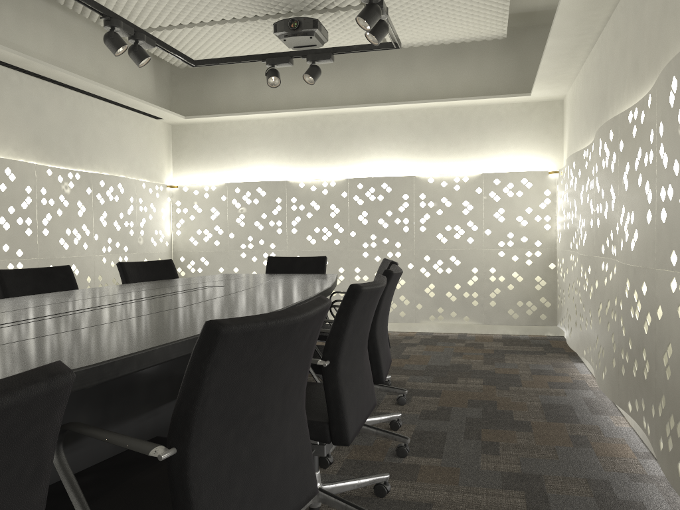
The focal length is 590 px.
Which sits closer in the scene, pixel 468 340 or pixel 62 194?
pixel 62 194

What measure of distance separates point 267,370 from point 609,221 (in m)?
2.34

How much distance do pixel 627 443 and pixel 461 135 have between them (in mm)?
3326

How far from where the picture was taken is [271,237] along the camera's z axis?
5.55 metres

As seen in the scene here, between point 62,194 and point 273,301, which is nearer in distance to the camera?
point 273,301

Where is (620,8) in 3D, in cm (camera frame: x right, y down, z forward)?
(137, -120, 288)

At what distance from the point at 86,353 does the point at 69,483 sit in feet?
0.84

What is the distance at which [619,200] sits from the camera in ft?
8.49

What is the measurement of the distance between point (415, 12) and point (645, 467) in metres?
3.34

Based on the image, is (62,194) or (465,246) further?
(465,246)

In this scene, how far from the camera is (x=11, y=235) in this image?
12.6 ft

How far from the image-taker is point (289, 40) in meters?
4.13

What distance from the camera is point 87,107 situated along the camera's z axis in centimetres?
466

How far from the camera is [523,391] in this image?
3.31 meters

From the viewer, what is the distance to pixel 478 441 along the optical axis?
2.51 m

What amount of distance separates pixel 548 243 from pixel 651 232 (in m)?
2.94

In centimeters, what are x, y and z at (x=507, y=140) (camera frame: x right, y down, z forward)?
(146, -100, 513)

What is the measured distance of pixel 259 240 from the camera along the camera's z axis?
5588 millimetres

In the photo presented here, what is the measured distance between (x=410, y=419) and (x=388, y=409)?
0.20 meters

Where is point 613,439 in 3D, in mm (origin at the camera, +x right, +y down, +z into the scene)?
(1172, 791, 2526)

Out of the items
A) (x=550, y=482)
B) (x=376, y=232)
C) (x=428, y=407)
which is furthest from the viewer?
(x=376, y=232)

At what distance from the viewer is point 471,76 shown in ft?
17.0

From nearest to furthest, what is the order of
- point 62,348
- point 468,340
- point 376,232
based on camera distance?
point 62,348 < point 468,340 < point 376,232
